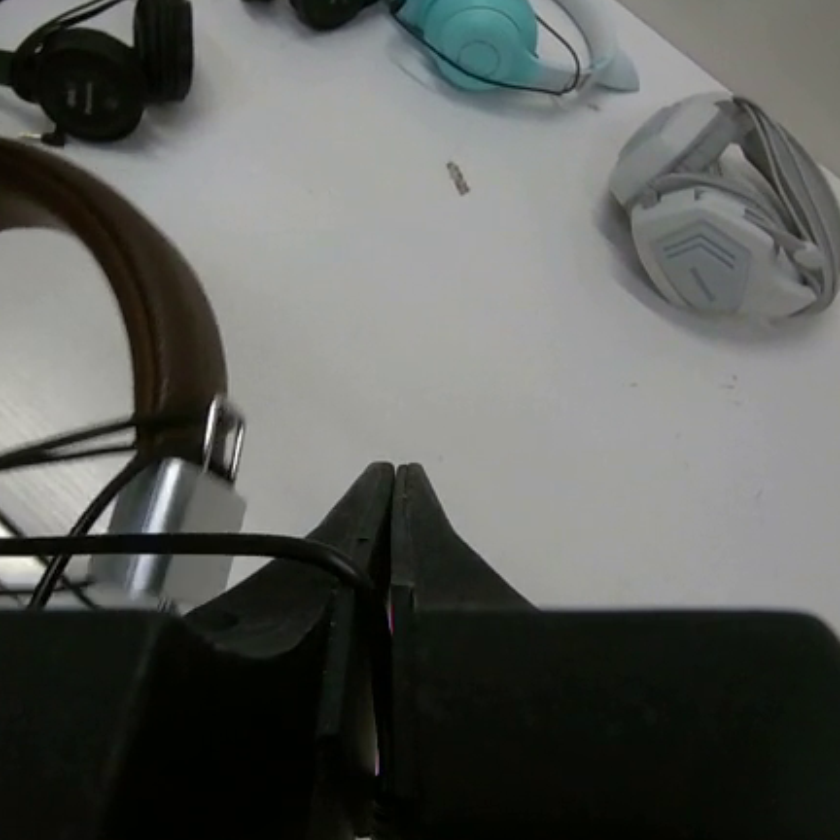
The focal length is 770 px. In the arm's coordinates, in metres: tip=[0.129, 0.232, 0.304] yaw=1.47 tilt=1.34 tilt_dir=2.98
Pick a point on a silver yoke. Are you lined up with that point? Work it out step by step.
Silver yoke: at (174, 510)
Where the gripper would land, going straight down: (283, 654)
Error right in the image ≈ -0.042 m
Error up in the image ≈ -0.002 m
Image right, in the arm's axes = (cos(yaw), sin(yaw)) = (cos(1.47), sin(1.47)) = (0.101, 0.995)
Image up, in the arm's axes = (-sin(yaw), cos(yaw)) = (-0.995, 0.101)
Move = error right * image right + error up * image up = -0.042 * (0.101, 0.995) + (-0.002) * (-0.995, 0.101) = (-0.002, -0.042) m
New position = tip + move = (0.129, 0.232) + (-0.002, -0.042) = (0.127, 0.190) m
Length of the move = sqrt((-0.002)^2 + (-0.042)^2) = 0.042 m
Lined up (within 0.02 m)? 0.042 >= 0.02, so no
